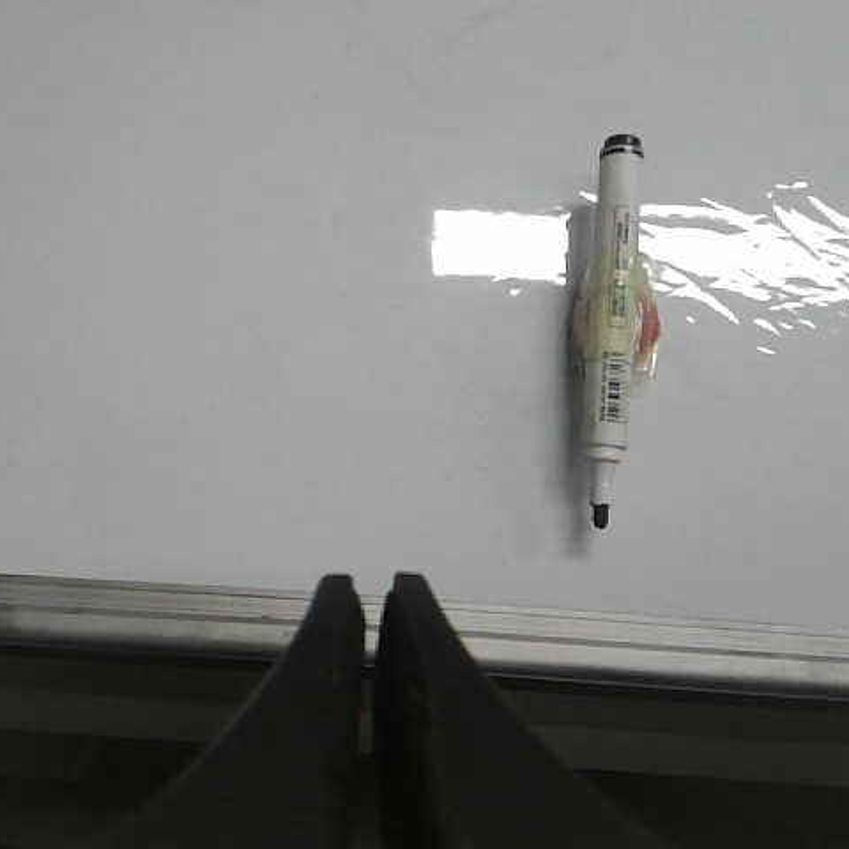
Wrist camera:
(1) find the forward offset of the marker near (614, 312) from the fingertips along the gripper's axis
Solution: 185 mm
(2) The gripper needs to line up with the marker near (614, 312); what side-to-side move does that take?
Solution: 83 mm to the right
